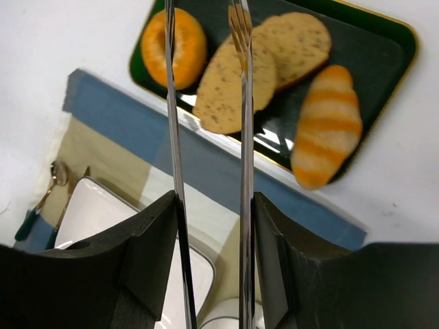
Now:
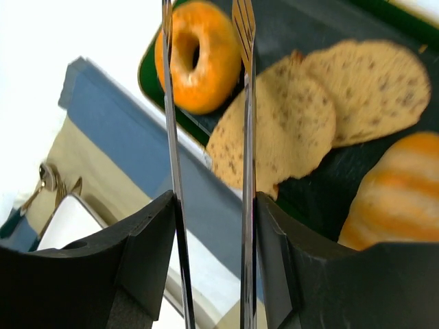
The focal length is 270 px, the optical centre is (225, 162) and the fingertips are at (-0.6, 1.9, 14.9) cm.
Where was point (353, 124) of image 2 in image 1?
[289, 68]
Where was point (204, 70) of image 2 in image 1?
[180, 55]
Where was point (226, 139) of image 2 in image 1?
[205, 100]
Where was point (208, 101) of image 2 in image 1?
[187, 77]
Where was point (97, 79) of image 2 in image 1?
[96, 83]
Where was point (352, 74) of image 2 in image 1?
[280, 36]
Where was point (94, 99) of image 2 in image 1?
[94, 97]
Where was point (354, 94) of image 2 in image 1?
[285, 49]
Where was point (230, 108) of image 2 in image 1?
[204, 77]
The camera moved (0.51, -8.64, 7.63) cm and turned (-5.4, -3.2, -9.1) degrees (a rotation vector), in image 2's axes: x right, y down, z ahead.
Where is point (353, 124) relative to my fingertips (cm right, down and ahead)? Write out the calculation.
Same point in image 1: (289, 68)
Lens distortion: small
Without the rotation = (289, 68) rotated by (5.4, 3.2, 9.1) degrees = (325, 50)
Disparity in y = 50 - 124 = -74 px
Pixels from centre = 50 - 162 = -112 px
Depth = (focal length * move down - pixels from centre * move ahead) / disparity = (270 * (-8.64) - (-112) * 7.63) / (-74) = (-2332.8 - (-854.56)) / (-74) = -1478.24 / (-74) = 20.0 cm
Right of the camera = (x - centre x) * depth / focal length = (353 - 225) * 20.0 / 270 = 9.5 cm
Down from the camera = (y - centre y) * depth / focal length = (124 - 162) * 20.0 / 270 = -2.8 cm
Offset = (right, down, depth) - fingertips = (9.5, -2.8, 20.0) - (-0.6, 1.9, 14.9) = (10.1, -4.7, 5.1) cm
Between the fingers? no
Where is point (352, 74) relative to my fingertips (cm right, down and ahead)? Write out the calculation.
Same point in image 1: (280, 36)
Lens distortion: small
Without the rotation = (280, 36) rotated by (5.4, 3.2, 9.1) degrees = (322, 14)
Disparity in y = 14 - 74 = -60 px
Pixels from centre = 14 - 162 = -148 px
Depth = (focal length * move down - pixels from centre * move ahead) / disparity = (270 * (-8.64) - (-148) * 7.63) / (-60) = (-2332.8 - (-1129.24)) / (-60) = -1203.56 / (-60) = 20.1 cm
Right of the camera = (x - centre x) * depth / focal length = (352 - 225) * 20.1 / 270 = 9.5 cm
Down from the camera = (y - centre y) * depth / focal length = (74 - 162) * 20.1 / 270 = -6.6 cm
Offset = (right, down, depth) - fingertips = (9.5, -6.6, 20.1) - (-0.6, 1.9, 14.9) = (10.1, -8.5, 5.2) cm
Between the fingers? no
